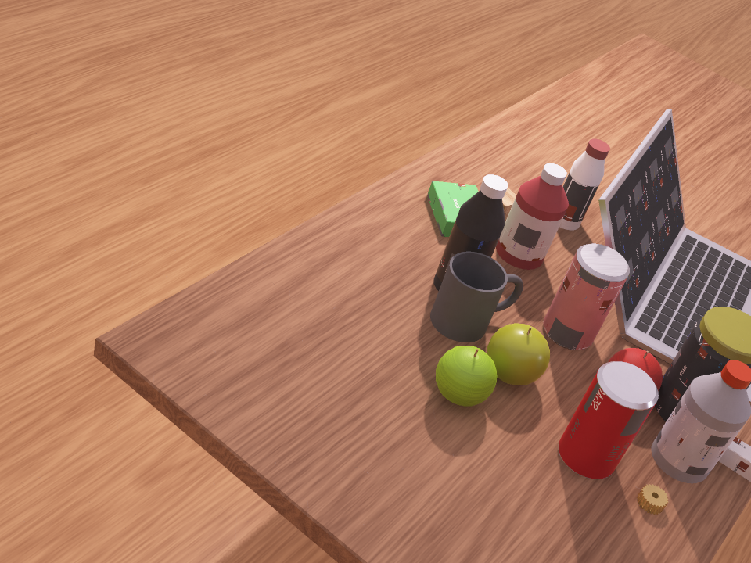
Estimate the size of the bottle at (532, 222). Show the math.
Real size ~ 14.7 cm
Endpoints: (514, 266), (557, 165)
Size in the image = sqrt((557 - 514)**2 + (266 - 165)**2) = 110 px
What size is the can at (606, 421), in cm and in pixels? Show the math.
Real size ~ 13.1 cm
Endpoints: (577, 473), (637, 367)
Size in the image = sqrt((637 - 577)**2 + (473 - 367)**2) = 122 px
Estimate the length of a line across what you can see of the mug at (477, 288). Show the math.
Real size ~ 10.8 cm
Endpoints: (444, 336), (496, 261)
Size in the image = sqrt((496 - 444)**2 + (336 - 261)**2) = 91 px
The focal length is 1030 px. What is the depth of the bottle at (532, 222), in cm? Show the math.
Distance from the camera = focal length * real size / size in the image = 1030 * 14.7 / 110 = 137.6 cm
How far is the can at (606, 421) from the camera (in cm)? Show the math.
Distance from the camera = focal length * real size / size in the image = 1030 * 13.1 / 122 = 110.6 cm
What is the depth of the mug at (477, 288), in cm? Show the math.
Distance from the camera = focal length * real size / size in the image = 1030 * 10.8 / 91 = 122.2 cm
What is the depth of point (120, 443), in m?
1.757
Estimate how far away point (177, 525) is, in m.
1.664
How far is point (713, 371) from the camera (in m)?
1.125
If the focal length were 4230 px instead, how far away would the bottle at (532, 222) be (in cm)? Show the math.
Distance from the camera = focal length * real size / size in the image = 4230 * 14.7 / 110 = 565.3 cm
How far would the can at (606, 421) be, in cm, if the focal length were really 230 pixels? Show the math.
Distance from the camera = focal length * real size / size in the image = 230 * 13.1 / 122 = 24.7 cm
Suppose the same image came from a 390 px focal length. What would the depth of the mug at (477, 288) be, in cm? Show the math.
Distance from the camera = focal length * real size / size in the image = 390 * 10.8 / 91 = 46.3 cm
